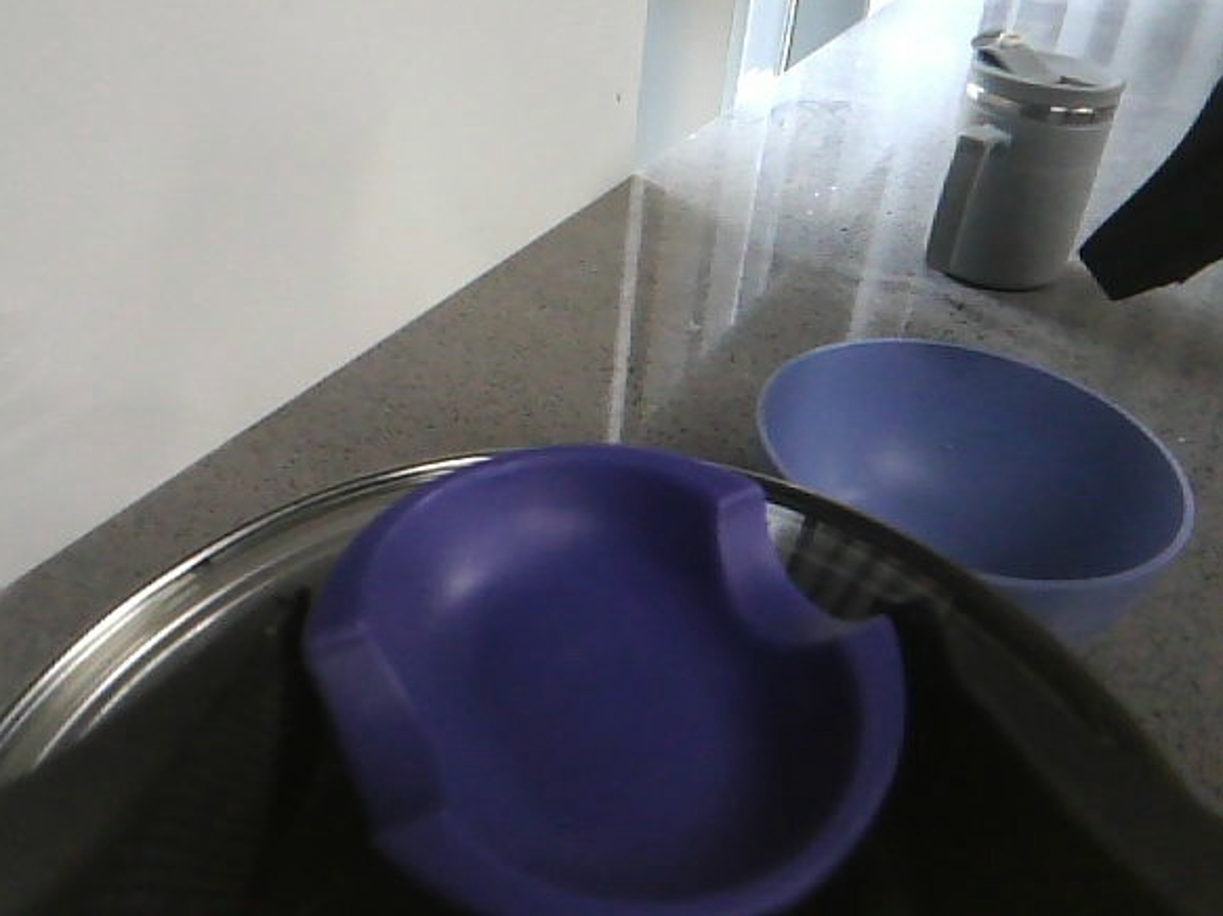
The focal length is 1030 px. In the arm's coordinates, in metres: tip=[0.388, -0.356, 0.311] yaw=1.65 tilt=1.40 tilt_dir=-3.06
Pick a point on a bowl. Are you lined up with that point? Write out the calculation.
Bowl: at (593, 706)
Going straight down, the gripper lands at: (594, 664)
Offset right in the image ~ 0.000 m
Offset up in the image ~ -0.008 m
Image right, in the arm's axes = (cos(yaw), sin(yaw)) = (cos(1.65), sin(1.65)) = (-0.079, 0.997)
Image up, in the arm's axes = (-sin(yaw), cos(yaw)) = (-0.997, -0.079)
Move = offset right * image right + offset up * image up = 0.000 * (-0.079, 0.997) + (-0.008) * (-0.997, -0.079) = (0.008, 0.001) m
Target = tip + move = (0.388, -0.356) + (0.008, 0.001) = (0.396, -0.355) m
Length of the move = sqrt(0.008**2 + 0.001**2) = 0.008 m
Lined up (within 0.02 m)? 0.008 < 0.02, so yes
